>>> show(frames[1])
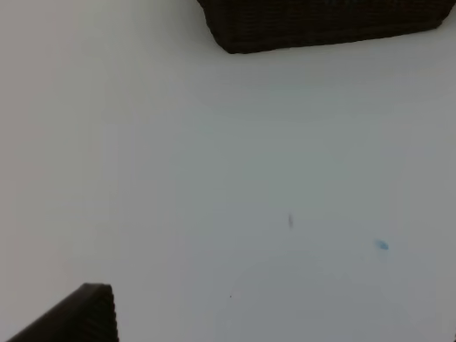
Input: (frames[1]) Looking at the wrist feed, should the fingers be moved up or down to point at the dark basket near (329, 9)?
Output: From the wrist cam's viewpoint, getting the tool on the dark basket near (329, 9) means going up.
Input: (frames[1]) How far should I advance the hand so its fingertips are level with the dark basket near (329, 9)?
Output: Measured along the approach axis, the fingertips are short of the dark basket near (329, 9) by 43.0 cm.
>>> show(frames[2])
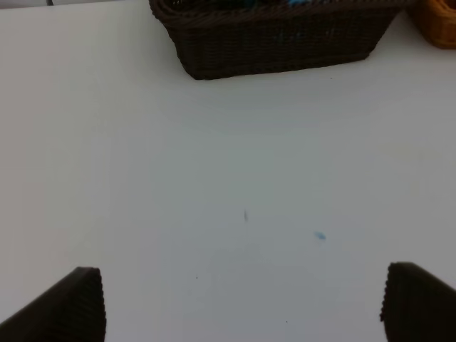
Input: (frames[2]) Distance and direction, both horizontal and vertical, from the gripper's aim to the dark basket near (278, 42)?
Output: In the wrist camera view, aligning the jaws with the dark basket near (278, 42) takes a move of 5.4 cm right and 1.7 cm up.
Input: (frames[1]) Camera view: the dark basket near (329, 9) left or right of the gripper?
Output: The lateral correction needed for the dark basket near (329, 9) is to the right.
